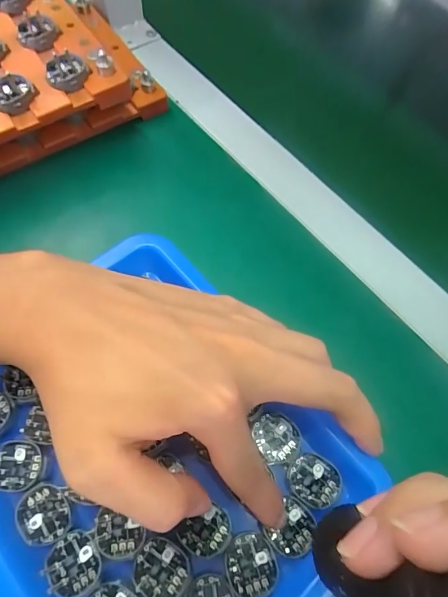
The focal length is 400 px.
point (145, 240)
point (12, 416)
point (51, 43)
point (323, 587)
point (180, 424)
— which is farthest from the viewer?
point (51, 43)

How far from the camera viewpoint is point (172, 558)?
19.6 cm

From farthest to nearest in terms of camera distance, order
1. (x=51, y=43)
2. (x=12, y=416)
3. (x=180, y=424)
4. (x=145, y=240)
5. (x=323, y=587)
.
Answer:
(x=51, y=43), (x=145, y=240), (x=12, y=416), (x=323, y=587), (x=180, y=424)

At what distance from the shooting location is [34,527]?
0.20 metres

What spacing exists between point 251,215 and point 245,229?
0.01 metres

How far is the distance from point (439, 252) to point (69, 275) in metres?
1.21

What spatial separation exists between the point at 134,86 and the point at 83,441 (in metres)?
0.29

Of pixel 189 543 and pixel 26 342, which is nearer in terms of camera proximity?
pixel 26 342

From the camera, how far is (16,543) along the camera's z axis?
196 mm

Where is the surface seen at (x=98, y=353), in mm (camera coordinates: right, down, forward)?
(-51, 22, 160)

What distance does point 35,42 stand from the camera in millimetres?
284

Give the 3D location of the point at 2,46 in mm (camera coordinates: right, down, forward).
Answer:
(-156, -178, 281)

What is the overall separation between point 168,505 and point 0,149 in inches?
10.75

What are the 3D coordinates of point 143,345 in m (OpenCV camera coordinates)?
(-0.033, 0.019, 0.163)

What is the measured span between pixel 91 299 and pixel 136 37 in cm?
33.0

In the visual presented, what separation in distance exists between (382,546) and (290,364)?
0.08 m

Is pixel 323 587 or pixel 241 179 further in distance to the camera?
pixel 241 179

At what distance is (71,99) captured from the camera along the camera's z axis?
26.6cm

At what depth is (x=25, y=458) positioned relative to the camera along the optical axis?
21.3 cm

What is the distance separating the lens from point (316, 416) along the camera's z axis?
0.22 metres

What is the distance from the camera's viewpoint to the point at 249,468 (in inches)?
6.55

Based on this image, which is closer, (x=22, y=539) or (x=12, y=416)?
(x=22, y=539)

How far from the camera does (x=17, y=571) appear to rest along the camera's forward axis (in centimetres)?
18.9
